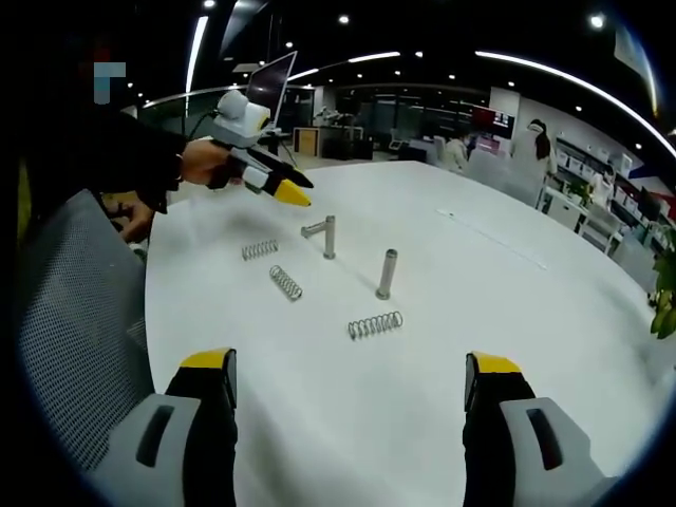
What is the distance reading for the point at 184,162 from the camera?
22.9 cm

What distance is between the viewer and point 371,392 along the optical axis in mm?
154

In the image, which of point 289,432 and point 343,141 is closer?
point 289,432

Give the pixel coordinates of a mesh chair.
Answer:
(73, 316)

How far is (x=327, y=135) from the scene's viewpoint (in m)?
4.443

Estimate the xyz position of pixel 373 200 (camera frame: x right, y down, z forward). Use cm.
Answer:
(6.3, -13.3, 50.3)

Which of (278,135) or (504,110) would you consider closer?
(278,135)

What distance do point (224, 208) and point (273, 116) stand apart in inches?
11.32

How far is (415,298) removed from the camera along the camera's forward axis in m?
0.248

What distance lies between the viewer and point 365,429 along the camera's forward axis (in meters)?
0.127

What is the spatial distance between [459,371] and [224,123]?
0.390m

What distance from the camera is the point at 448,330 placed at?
0.209 meters

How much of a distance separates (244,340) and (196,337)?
53mm

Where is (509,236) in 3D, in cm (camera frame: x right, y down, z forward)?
(38.7, -5.1, 42.5)

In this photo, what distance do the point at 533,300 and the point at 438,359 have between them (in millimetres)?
211

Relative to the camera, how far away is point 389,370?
17.1cm

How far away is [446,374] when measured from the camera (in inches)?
6.51

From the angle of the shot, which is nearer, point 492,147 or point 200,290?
point 200,290
